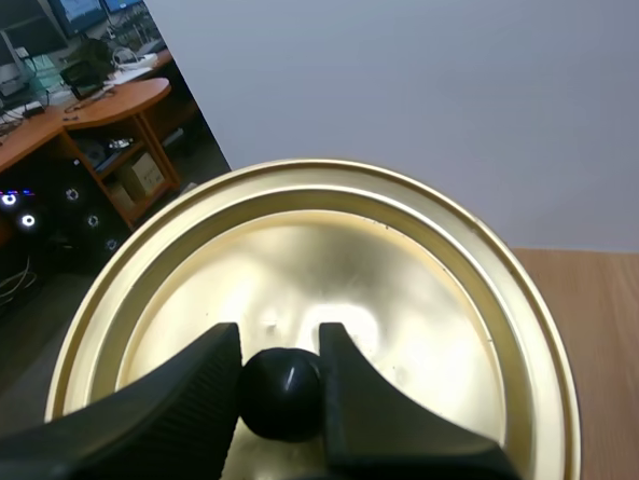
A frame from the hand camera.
The photo places the spot at pixel (40, 17) at a depth of 212 cm.
Seen from the camera, of the spot at pixel (60, 42) and the spot at pixel (313, 77) the further one is the spot at pixel (60, 42).
Between the spot at pixel (84, 196) and the spot at pixel (139, 141), the one that comes first in depth is the spot at pixel (84, 196).
Along the camera's viewing axis, the spot at pixel (317, 96) is 53 cm out.
The spot at pixel (123, 103) sits 188 cm from the camera.
